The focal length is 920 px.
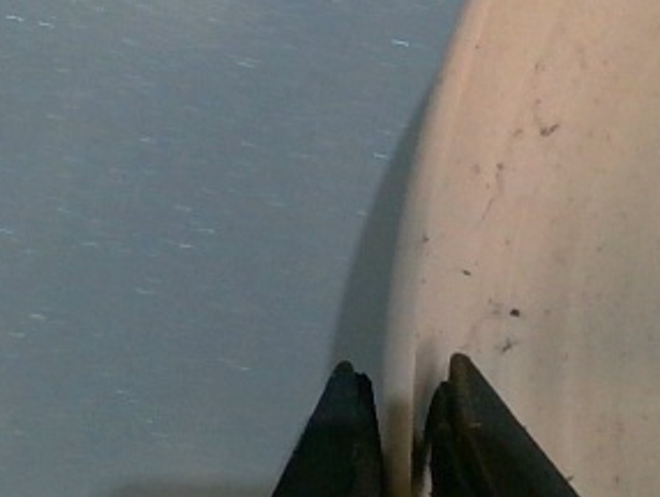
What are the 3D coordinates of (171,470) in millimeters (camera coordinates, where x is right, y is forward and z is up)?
(-21, 124, -29)

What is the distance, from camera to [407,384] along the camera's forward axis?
98mm

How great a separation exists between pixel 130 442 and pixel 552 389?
0.055m

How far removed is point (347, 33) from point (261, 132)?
17mm

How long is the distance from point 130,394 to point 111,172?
2.9 centimetres

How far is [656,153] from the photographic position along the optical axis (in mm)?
111

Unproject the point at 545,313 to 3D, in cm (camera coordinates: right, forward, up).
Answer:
(2.5, 10.9, -0.7)

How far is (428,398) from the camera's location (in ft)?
0.327

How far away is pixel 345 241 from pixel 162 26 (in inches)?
1.46

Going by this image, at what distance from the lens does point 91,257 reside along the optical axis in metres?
0.121

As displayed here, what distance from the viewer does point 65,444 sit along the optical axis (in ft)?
0.401

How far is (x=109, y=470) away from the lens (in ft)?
0.404

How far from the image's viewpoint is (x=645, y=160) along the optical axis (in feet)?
0.362

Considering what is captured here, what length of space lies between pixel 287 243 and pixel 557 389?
0.126 feet

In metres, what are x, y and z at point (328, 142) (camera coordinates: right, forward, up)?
(0.000, 0.121, 0.014)

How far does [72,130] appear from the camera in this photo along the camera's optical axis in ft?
0.392

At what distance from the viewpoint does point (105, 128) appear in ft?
0.393
